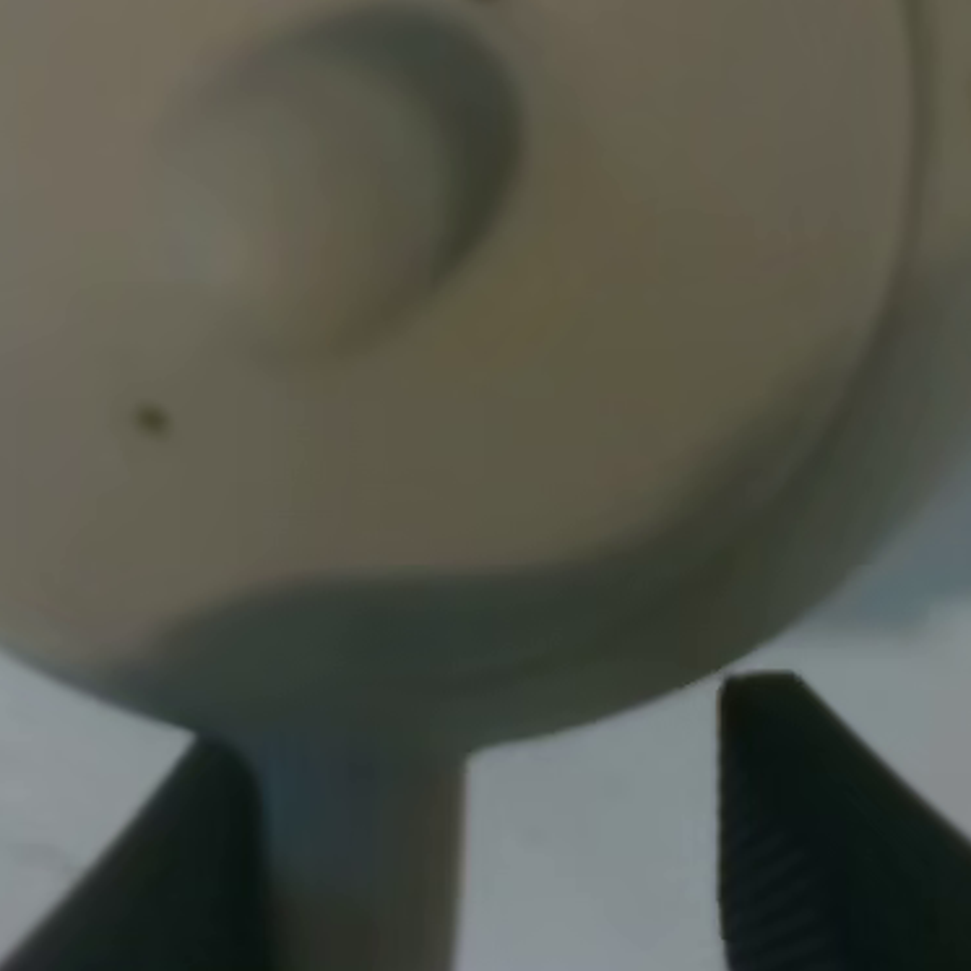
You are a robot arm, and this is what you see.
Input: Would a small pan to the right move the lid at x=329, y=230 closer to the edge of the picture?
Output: yes
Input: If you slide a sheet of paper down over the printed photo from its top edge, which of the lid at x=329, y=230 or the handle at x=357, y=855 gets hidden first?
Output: the lid
